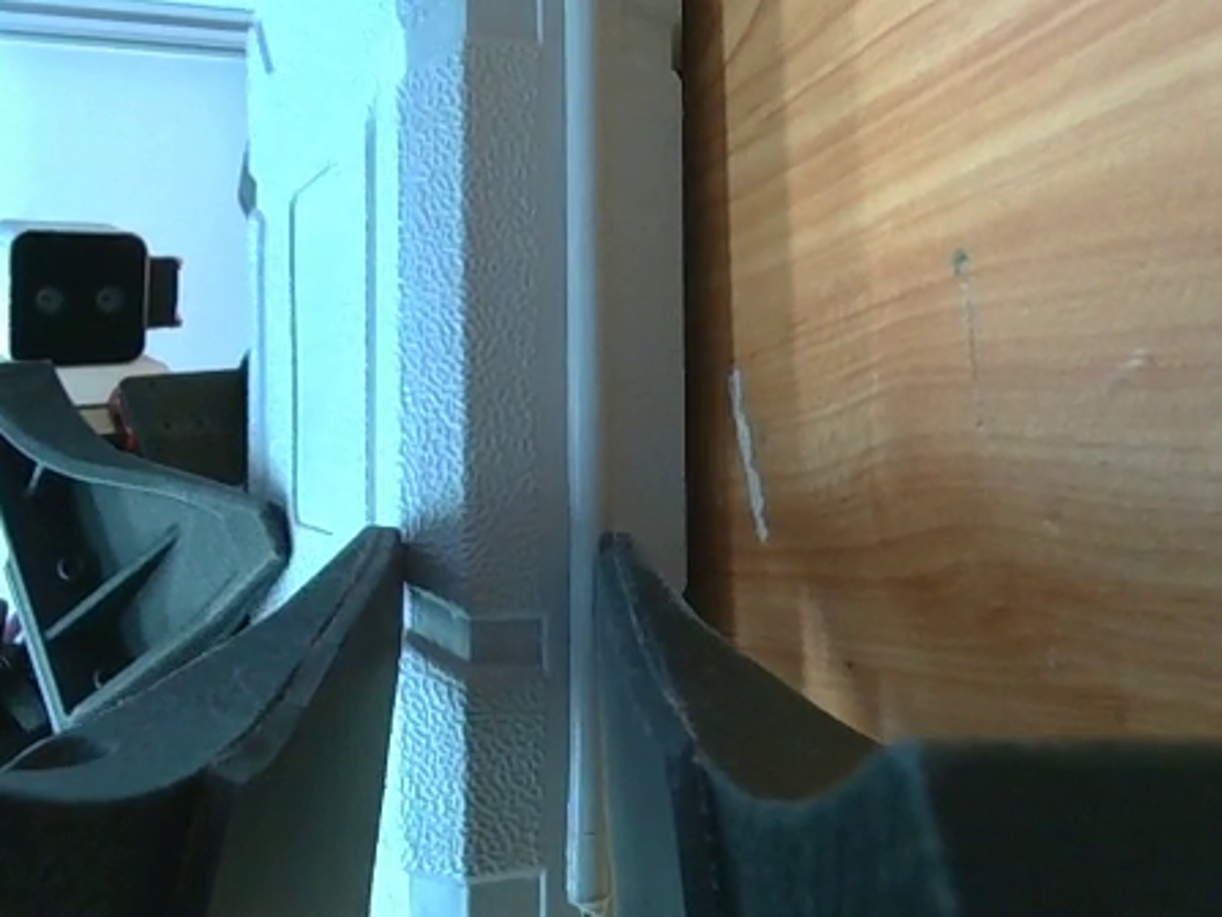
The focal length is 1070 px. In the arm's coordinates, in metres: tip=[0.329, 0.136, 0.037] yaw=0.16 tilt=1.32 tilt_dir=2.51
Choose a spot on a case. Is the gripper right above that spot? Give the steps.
Case: pixel (484, 184)
Spot straight below the gripper: (497, 561)
Offset right in the picture ≈ -0.004 m
Offset up in the picture ≈ 0.052 m
Picture right, in the arm's axes = (cos(yaw), sin(yaw)) = (cos(0.16), sin(0.16)) = (0.987, 0.159)
Picture up, in the arm's axes = (-sin(yaw), cos(yaw)) = (-0.159, 0.987)
Move = offset right · picture right + offset up · picture up = -0.004 · (0.987, 0.159) + 0.052 · (-0.159, 0.987) = (-0.012, 0.051) m
Goal = tip + move = (0.329, 0.136) + (-0.012, 0.051) = (0.317, 0.187) m
Length of the move = √((-0.012)² + 0.051²) = 0.052 m
Lined up (within 0.02 m)? 0.052 ≥ 0.02, so no
